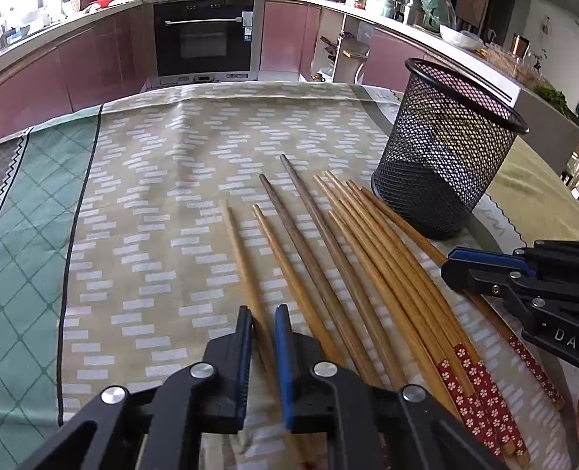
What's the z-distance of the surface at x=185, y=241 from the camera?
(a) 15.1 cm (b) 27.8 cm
(a)
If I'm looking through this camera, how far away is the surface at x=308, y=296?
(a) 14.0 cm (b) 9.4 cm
(a)
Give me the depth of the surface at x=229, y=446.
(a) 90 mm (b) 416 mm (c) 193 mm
(a)
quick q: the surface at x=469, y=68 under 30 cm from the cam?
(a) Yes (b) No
(b)
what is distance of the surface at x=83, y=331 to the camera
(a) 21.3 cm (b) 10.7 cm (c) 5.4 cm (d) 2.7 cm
(b)
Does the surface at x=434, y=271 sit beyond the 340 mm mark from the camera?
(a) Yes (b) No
(b)
